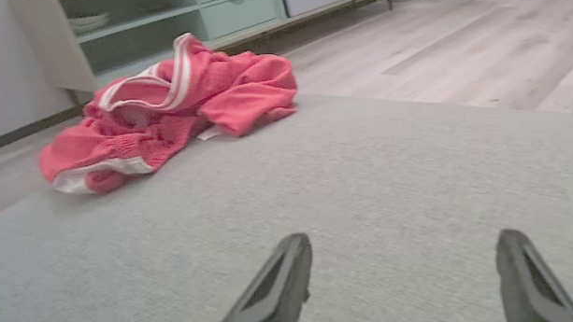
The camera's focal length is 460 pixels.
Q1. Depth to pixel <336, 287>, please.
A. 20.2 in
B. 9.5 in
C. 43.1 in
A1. B

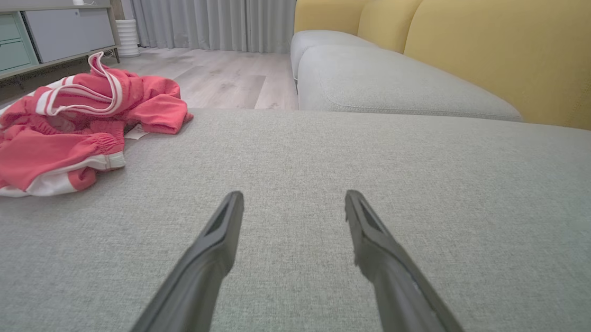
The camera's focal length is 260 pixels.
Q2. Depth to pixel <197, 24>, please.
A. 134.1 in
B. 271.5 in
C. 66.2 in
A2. A

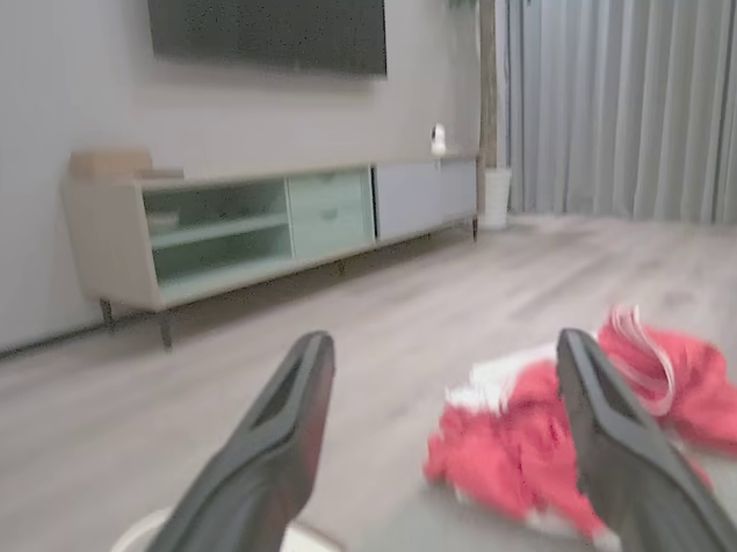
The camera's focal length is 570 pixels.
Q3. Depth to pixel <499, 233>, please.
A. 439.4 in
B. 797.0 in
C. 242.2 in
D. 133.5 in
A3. D

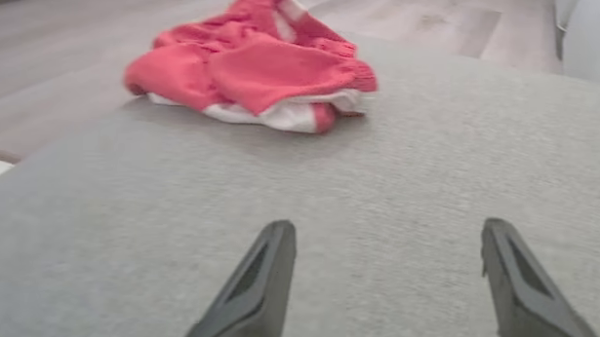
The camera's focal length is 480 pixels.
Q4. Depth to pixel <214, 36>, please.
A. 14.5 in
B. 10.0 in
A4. A

